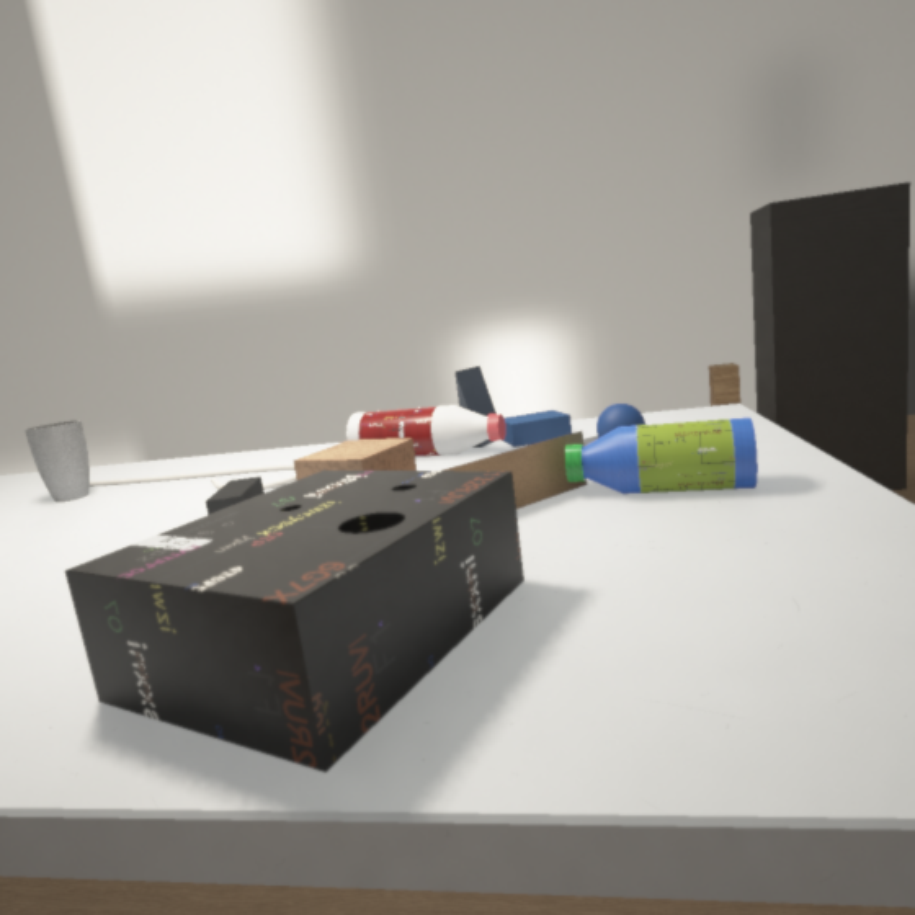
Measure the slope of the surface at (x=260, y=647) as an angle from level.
Approximately 90°.
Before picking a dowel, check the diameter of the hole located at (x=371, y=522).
Approximately 1.2 inches.
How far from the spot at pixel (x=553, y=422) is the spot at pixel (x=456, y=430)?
Approximately 4.6 inches.
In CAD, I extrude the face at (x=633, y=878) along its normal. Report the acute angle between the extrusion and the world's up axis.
Approximately 90°.
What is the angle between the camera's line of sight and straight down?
Approximately 78°.
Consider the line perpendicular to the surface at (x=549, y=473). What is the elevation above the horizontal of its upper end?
Approximately 0°.
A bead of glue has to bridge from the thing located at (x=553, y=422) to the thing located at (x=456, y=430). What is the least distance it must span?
Approximately 0.3 inches.
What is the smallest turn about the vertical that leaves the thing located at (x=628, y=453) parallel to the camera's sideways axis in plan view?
Approximately 16°.
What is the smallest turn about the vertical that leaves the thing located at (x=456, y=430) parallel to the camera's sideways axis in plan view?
Approximately 20°.
